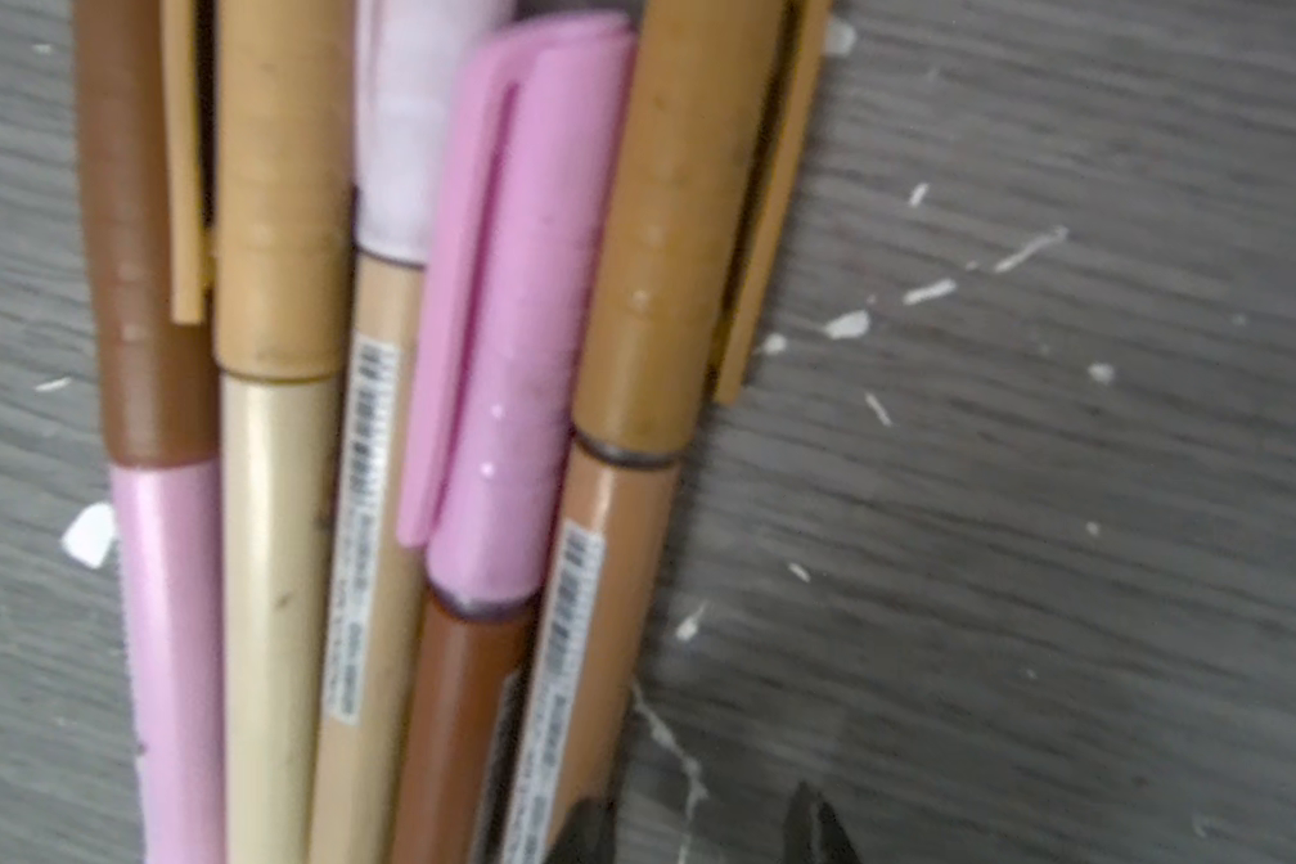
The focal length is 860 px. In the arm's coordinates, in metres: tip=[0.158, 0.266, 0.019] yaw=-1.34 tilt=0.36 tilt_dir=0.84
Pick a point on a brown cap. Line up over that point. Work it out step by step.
Brown cap: at (156, 358)
Where the gripper would land: (716, 776)
Gap right in the picture ≈ -0.059 m
Gap up in the picture ≈ 0.049 m
Picture right, in the arm's axes = (cos(yaw), sin(yaw)) = (cos(-1.34), sin(-1.34)) = (0.229, -0.973)
Picture up, in the arm's axes = (-sin(yaw), cos(yaw)) = (0.973, 0.229)
Move = gap right · picture right + gap up · picture up = -0.059 · (0.229, -0.973) + 0.049 · (0.973, 0.229) = (0.034, 0.069) m
New position = tip + move = (0.158, 0.266) + (0.034, 0.069) = (0.192, 0.335) m
Distance to move = √(0.034² + 0.069²) = 0.077 m
Lined up before the move (within 0.02 m)? 0.077 ≥ 0.02, so no
